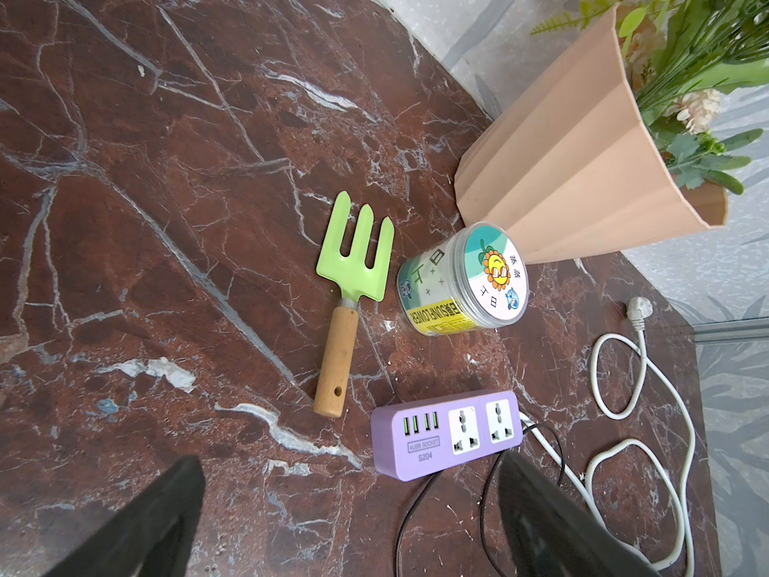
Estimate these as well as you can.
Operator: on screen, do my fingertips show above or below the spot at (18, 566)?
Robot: above
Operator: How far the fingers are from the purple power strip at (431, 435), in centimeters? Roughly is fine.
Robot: 20cm
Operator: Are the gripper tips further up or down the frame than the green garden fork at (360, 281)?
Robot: down
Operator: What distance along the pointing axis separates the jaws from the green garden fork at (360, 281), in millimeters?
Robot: 204mm
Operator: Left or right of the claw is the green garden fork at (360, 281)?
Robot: right
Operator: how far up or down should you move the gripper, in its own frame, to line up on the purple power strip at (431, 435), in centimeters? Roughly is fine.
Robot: 14cm down
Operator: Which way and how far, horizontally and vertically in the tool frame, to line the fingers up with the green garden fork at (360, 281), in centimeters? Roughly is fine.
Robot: 1cm right; 4cm down
